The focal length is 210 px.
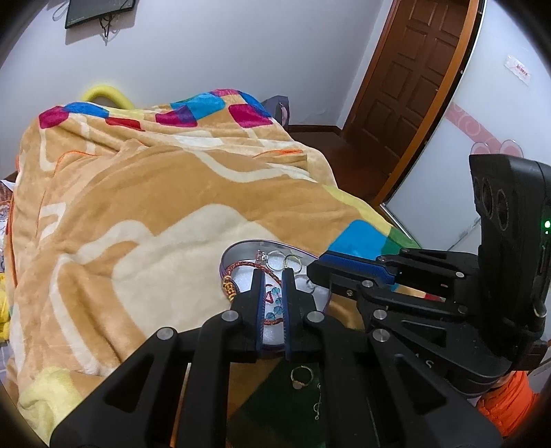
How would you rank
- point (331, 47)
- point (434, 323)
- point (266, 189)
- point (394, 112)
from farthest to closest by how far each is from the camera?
point (394, 112), point (331, 47), point (266, 189), point (434, 323)

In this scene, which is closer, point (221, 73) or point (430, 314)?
point (430, 314)

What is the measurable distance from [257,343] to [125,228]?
0.190 meters

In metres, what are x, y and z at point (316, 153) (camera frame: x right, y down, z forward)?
(0.104, -0.174, 0.511)

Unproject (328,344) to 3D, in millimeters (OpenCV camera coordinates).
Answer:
(18, 42, 62)

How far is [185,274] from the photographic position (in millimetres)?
181

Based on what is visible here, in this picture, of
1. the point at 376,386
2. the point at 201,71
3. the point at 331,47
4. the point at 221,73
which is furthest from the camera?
the point at 331,47

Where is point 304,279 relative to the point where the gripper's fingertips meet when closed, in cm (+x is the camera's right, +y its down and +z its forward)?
(2.5, 1.6, 5.1)

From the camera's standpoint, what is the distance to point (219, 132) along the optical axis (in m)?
0.519

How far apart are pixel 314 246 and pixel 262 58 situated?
55.61 inches

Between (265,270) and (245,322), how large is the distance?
10.5 centimetres

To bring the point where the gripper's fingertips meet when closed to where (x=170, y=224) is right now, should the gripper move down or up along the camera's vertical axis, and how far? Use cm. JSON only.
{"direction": "up", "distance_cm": 3.3}

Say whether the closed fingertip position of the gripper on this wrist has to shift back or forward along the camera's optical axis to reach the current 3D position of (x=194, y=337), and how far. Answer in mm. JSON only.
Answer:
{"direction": "back", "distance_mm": 63}

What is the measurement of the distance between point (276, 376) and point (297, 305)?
0.315ft

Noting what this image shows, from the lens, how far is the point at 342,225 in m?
0.269

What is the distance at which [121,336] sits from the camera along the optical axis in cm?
12.0

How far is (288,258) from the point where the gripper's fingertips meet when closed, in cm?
6.5

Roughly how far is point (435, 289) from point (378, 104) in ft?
6.435

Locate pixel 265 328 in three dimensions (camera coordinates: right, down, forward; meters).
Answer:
(-0.008, 0.076, 0.139)

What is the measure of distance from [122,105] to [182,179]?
3.687ft

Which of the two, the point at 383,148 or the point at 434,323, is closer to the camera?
the point at 434,323

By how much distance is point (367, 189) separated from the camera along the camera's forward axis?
4.892 feet

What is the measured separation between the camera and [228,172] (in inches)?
10.66

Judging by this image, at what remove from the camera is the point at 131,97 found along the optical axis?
842mm

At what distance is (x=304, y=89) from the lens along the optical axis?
1.468 meters

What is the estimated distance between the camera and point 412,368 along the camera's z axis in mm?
46

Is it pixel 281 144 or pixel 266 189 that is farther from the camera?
pixel 281 144
